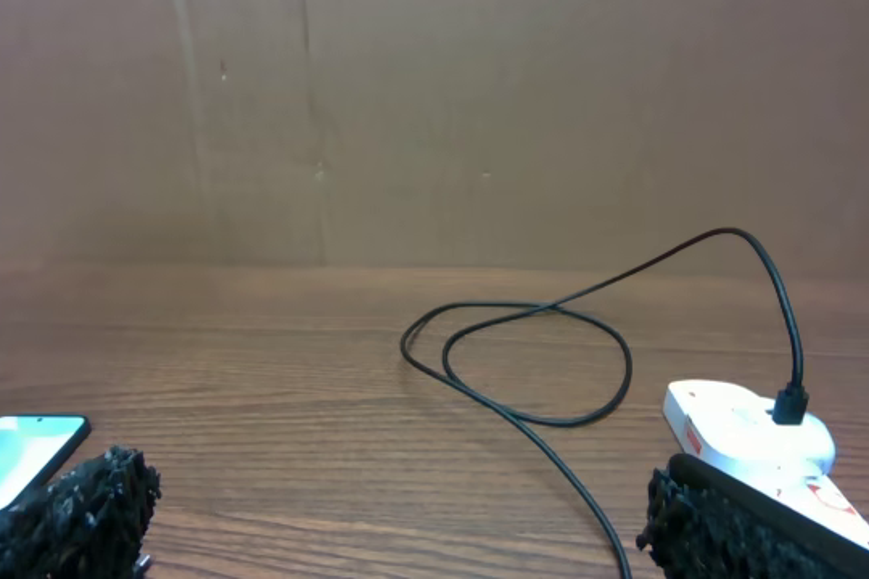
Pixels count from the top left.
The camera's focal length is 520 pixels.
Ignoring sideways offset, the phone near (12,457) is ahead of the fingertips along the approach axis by 19.3 cm.
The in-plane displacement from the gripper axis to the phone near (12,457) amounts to 26.7 cm left and 17.6 cm down.
